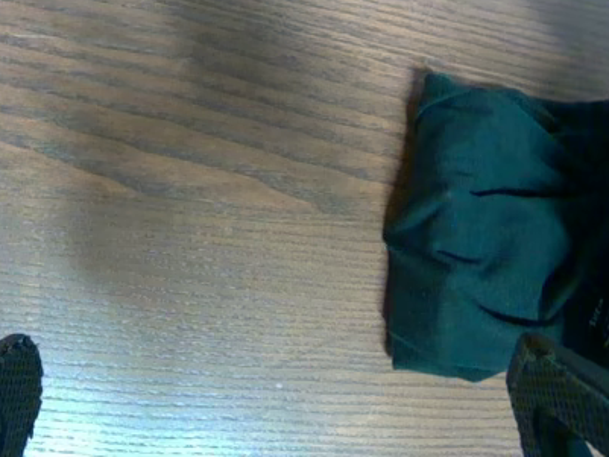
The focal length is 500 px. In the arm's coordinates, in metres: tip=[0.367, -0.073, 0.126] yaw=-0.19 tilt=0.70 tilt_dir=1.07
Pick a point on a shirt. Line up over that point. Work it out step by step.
Shirt: pixel (491, 260)
Where the gripper would land: (189, 318)
Error right in the image ≈ 0.141 m
Error up in the image ≈ 0.028 m
Image right, in the arm's axes = (cos(yaw), sin(yaw)) = (cos(-0.19), sin(-0.19)) = (0.982, -0.189)
Image up, in the arm's axes = (-sin(yaw), cos(yaw)) = (0.189, 0.982)
Move = error right × image right + error up × image up = 0.141 × (0.982, -0.189) + 0.028 × (0.189, 0.982) = (0.144, 0.001) m
Goal = tip + move = (0.367, -0.073) + (0.144, 0.001) = (0.511, -0.072) m
Distance to move = √(0.144² + 0.001²) = 0.144 m
Already lined up (within 0.02 m)? 0.144 ≥ 0.02, so no
